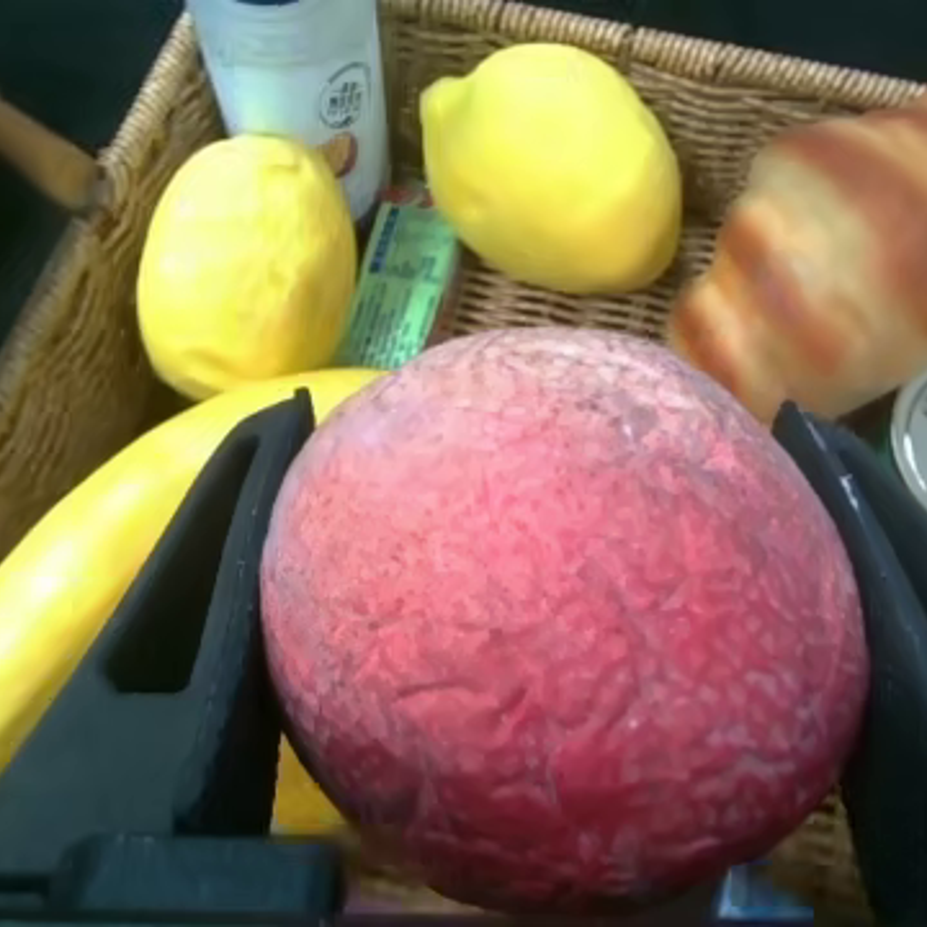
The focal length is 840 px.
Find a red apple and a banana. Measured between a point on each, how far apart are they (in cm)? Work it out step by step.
Red apple: pixel (560, 593), depth: about 7.8 cm
Banana: pixel (21, 655), depth: about 18.3 cm
Gap in the image plane: about 11.2 cm
Depth gap = 18.3 - 7.8 = 10.5 cm
Distance = sqrt(gap in the image plane^2 + depth gap^2) = sqrt(11.2^2 + 10.5^2) = 15.4 cm
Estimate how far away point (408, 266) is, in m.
0.262
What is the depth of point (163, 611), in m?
0.095
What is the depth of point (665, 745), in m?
0.076
